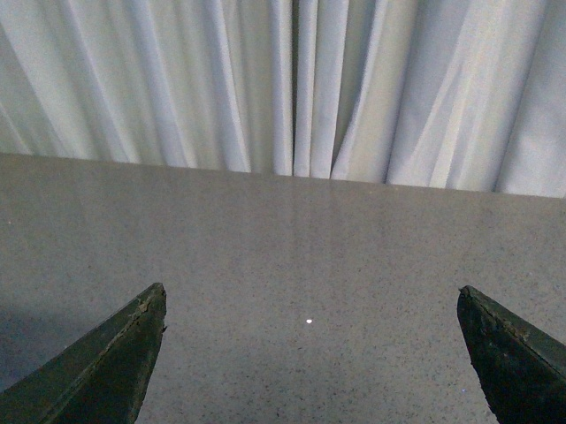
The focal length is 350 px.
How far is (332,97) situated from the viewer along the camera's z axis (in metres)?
0.569

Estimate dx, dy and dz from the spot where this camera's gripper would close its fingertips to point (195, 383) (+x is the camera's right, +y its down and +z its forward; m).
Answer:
(-0.089, 0.134, 0.226)

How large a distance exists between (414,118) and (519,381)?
21.18 inches

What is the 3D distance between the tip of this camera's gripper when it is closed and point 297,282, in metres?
0.344

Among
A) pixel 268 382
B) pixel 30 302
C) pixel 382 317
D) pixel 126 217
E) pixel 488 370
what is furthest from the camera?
pixel 126 217

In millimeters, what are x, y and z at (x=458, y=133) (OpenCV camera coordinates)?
(282, -133, 564)

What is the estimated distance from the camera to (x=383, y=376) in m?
0.327

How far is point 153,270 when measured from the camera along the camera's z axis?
18.32 inches

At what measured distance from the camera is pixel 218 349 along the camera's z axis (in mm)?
357

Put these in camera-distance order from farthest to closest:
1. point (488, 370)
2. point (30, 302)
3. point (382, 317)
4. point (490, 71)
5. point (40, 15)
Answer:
point (40, 15)
point (490, 71)
point (30, 302)
point (382, 317)
point (488, 370)

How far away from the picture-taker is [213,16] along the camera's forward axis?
0.553 metres

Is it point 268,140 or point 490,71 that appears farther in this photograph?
point 268,140

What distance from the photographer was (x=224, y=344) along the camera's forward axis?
36.3cm

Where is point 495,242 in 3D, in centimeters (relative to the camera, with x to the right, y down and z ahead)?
(30.1, 3.7, 49.6)

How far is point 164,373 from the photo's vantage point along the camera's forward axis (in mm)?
336

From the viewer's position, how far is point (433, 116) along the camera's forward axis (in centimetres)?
53.8

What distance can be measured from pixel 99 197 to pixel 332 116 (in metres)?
0.442

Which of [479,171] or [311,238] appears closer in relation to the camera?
[311,238]

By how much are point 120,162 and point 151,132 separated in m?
0.108

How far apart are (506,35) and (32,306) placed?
28.03 inches

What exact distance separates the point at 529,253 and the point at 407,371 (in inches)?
10.79

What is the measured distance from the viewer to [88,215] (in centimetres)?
59.0

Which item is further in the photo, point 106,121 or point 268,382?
point 106,121

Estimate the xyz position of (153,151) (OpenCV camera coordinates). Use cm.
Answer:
(-28.0, -14.0, 75.8)

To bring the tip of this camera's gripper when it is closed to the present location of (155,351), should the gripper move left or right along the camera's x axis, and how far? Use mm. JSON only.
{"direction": "left", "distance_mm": 41}

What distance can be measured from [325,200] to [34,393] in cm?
56.2

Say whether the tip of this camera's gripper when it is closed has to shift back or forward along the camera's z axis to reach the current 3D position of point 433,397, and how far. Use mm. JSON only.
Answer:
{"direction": "forward", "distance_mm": 208}
